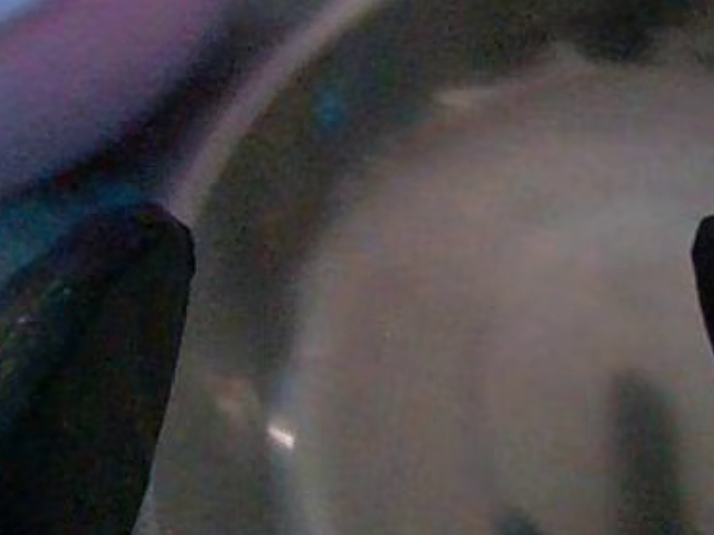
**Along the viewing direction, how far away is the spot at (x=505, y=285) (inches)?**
The spot at (x=505, y=285) sits about 5.3 inches away.

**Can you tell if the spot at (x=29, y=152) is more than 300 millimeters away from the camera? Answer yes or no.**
No

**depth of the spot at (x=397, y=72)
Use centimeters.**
It's roughly 13.5 centimeters from the lens.

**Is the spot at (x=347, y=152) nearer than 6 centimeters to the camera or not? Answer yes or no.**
No

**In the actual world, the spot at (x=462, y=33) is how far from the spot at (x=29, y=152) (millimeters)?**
It's about 74 millimeters.

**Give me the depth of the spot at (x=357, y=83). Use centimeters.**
About 13.1 centimeters from the camera.

